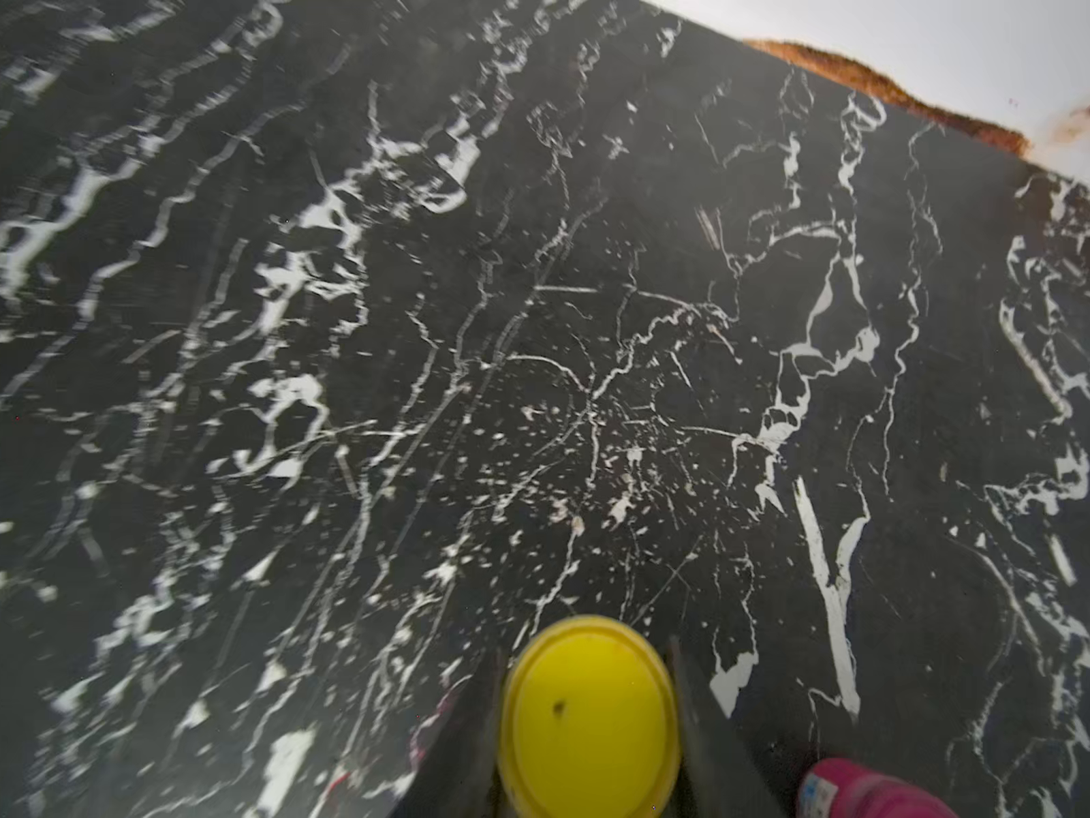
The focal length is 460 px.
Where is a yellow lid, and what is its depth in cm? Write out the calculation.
Pixel: (586, 737)
Edges: (502, 716), (676, 716)
Span in pixels = 676 - 502 = 174 px
Actual span ≈ 3.0 cm
Depth = focal length × actual span / span in pixels = 460 × 3.0 / 174 = 7.9 cm
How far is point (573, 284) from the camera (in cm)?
21.0
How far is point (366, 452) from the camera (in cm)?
17.0
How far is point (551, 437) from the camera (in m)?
0.183
